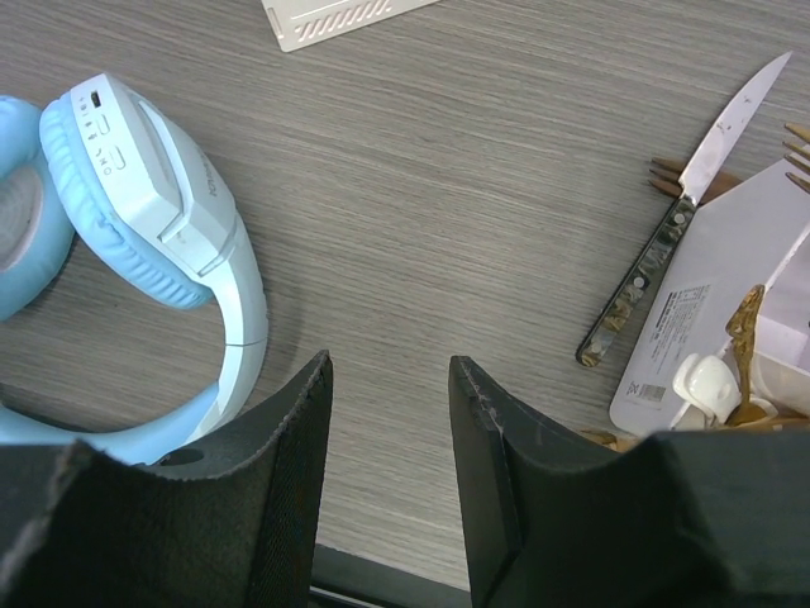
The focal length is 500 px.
lateral delta fingertips to the container @ [742, 271]

right by 15.0 centimetres

how much to nudge the hand left or right for the knife @ [670, 240]

right by 15.9 centimetres

What is the forward (approach-axis) distance from the jaw tips to the container @ [742, 271]?

about 6.6 centimetres

